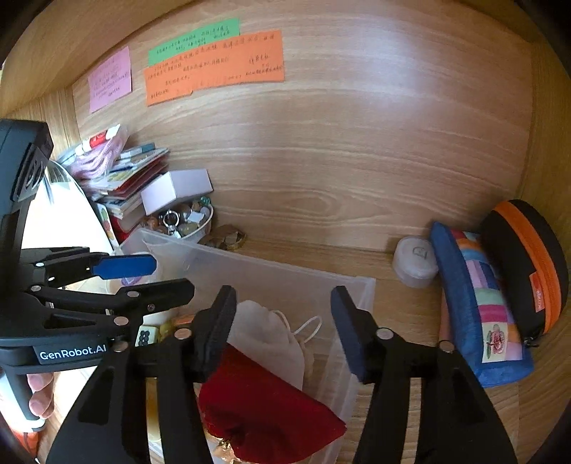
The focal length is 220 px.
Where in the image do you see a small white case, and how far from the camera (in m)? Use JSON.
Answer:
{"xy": [416, 262], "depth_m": 0.223}

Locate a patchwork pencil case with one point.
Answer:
[478,303]

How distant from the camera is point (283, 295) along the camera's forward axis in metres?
0.186

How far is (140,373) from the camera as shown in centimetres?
5.9

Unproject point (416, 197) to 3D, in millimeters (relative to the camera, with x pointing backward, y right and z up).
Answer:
(-224, 157, 46)

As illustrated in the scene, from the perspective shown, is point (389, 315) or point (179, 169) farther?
point (179, 169)

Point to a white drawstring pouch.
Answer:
(271, 336)

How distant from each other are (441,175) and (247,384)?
266mm

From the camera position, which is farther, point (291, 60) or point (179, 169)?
point (179, 169)

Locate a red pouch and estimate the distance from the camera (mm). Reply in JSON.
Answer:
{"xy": [264, 410], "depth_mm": 71}

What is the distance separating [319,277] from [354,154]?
143 millimetres

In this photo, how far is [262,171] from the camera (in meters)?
0.261

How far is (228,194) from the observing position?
292 millimetres

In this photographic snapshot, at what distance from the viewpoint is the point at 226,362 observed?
0.089m

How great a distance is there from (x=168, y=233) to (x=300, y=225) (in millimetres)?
170

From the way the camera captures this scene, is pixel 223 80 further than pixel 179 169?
No

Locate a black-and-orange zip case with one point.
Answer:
(525,264)

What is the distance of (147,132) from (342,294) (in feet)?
1.108

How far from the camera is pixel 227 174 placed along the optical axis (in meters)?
0.275

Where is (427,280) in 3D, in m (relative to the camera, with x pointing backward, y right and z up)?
(-0.216, 0.170, -0.051)

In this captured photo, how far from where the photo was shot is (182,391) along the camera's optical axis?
0.049 metres

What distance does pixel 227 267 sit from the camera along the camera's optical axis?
19.0 centimetres
